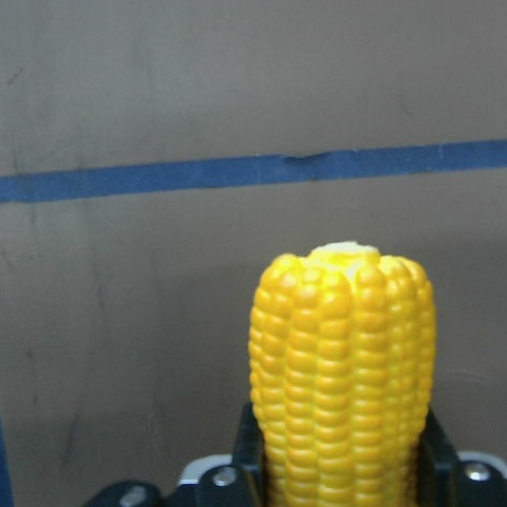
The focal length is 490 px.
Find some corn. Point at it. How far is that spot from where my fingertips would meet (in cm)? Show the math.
Where the fingertips would meet: pixel (334, 430), depth ≈ 16.0 cm
Corn: pixel (341, 332), depth ≈ 11.5 cm
Forward = object depth - fingertip depth = 11.5 - 16.0 = -4.5 cm
Right of the fingertips ≈ -0.2 cm
Down from the fingertips ≈ -4.0 cm
Total distance = √(forward² + right² + down²) = √((-4.5)² + (-0.2)² + (-4.0)²) = 6.0 cm
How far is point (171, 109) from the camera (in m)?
0.173
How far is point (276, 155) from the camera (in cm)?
17.5
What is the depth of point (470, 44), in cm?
17.1
